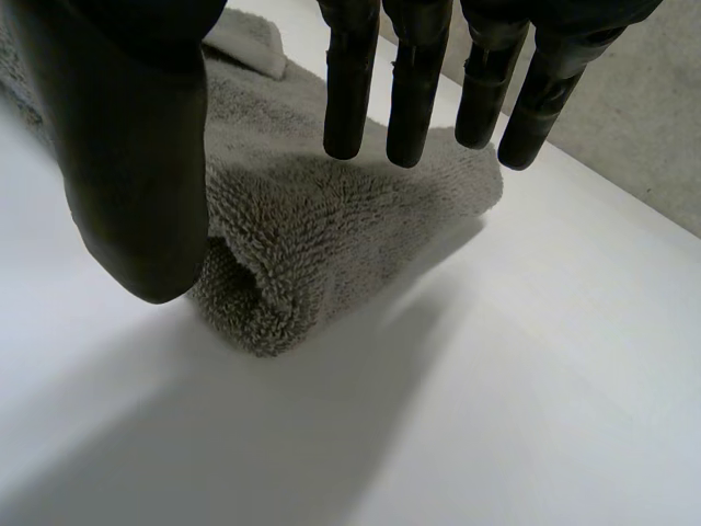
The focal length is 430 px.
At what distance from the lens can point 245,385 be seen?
9.41 inches

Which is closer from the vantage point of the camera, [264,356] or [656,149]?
[264,356]

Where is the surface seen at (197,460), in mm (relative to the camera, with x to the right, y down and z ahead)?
(-73, 98, 209)

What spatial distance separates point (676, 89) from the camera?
1.896 ft

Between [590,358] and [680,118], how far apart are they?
0.431 metres

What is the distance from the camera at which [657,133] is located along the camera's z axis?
601mm

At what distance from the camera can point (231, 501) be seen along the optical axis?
0.204 metres

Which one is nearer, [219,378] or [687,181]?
[219,378]

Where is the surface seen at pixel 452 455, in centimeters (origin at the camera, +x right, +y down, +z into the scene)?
(6.5, 11.9, 26.1)

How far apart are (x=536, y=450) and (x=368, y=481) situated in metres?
0.126

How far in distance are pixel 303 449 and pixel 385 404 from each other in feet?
0.192

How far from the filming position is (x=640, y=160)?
2.035ft

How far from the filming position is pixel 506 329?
13.49 inches

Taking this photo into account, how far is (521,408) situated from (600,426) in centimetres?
7.2

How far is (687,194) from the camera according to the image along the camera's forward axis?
0.597 meters

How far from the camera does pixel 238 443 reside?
221 millimetres

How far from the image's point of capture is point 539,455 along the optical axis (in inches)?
11.22

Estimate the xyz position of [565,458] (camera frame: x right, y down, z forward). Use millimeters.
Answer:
(149, 136, 292)

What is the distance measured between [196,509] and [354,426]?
92 millimetres

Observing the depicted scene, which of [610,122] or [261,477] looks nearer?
[261,477]

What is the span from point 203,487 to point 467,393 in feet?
0.574
